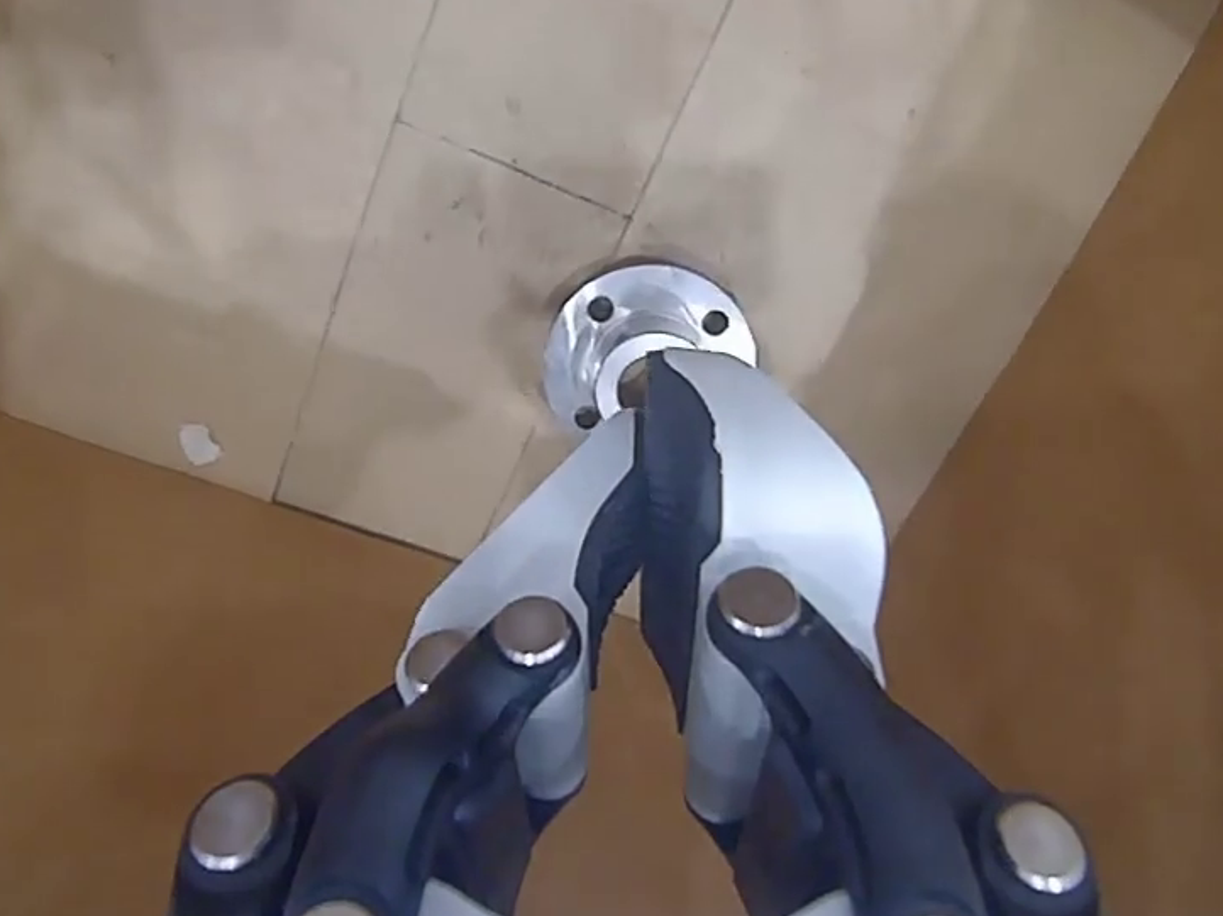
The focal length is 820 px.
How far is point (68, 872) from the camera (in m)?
0.126
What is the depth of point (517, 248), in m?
0.204
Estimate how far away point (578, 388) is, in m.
0.204
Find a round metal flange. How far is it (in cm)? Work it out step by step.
Position in the image: (629, 314)
Edge pixels: (544, 369), (730, 296)
Span in pixels = √((730 - 544)² + (369 - 296)²) = 200 px
True span ≈ 4.9 cm
Depth = focal length · true span / span in pixels = 820 · 4.9 / 200 = 20.1 cm
